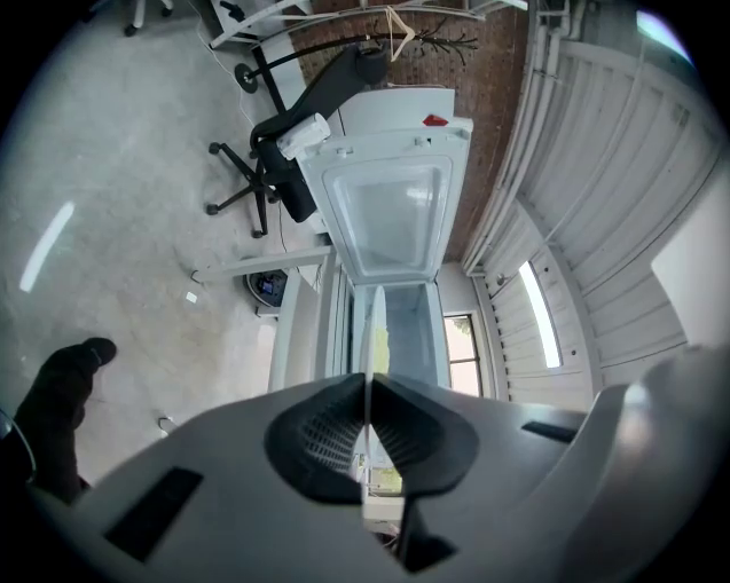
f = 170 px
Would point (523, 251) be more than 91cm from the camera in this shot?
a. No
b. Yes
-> b. Yes
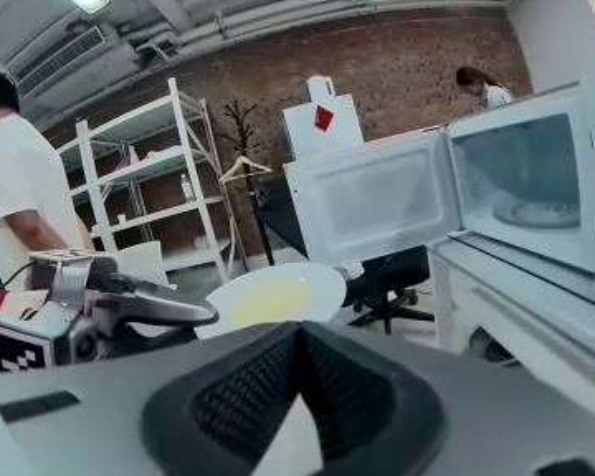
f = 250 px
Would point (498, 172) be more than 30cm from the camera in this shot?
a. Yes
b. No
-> a. Yes
